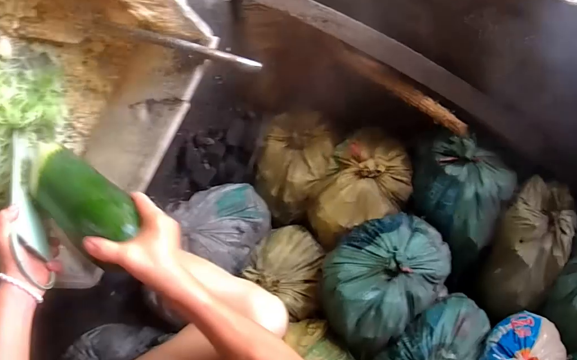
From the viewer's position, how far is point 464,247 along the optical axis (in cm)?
84.5

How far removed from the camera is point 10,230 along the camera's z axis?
11.86 inches

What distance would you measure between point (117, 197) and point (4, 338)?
0.23 metres

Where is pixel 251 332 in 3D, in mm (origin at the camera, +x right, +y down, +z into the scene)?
(-34, 178, 373)

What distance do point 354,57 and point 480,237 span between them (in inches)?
23.78

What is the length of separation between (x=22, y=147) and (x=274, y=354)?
0.46 m

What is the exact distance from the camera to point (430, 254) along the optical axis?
2.471 feet

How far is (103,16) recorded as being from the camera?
438 millimetres

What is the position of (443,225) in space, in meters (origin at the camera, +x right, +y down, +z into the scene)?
(0.413, 0.133, 0.848)

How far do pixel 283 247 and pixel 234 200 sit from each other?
0.19 m

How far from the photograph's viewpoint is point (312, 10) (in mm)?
765

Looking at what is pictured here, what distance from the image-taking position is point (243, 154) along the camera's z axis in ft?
3.40

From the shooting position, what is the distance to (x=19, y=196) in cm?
34.6

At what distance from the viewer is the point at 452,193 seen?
855mm

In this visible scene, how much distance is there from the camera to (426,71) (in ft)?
2.55

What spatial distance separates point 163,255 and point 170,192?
556 mm

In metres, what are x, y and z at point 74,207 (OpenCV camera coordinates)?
(-0.249, 0.043, 0.356)
